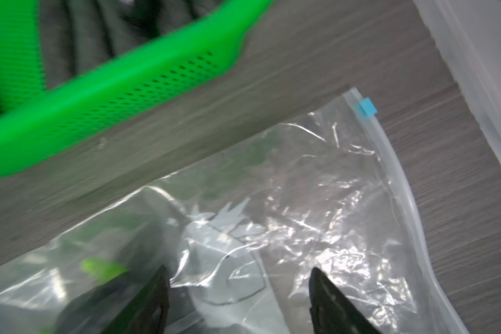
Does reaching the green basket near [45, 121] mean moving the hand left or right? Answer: Left
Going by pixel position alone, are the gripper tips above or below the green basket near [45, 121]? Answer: Below
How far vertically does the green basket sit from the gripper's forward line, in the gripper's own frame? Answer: Up: 6.0 centimetres
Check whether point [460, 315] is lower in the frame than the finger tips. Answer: Yes
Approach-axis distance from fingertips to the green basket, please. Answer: ~4.3 centimetres
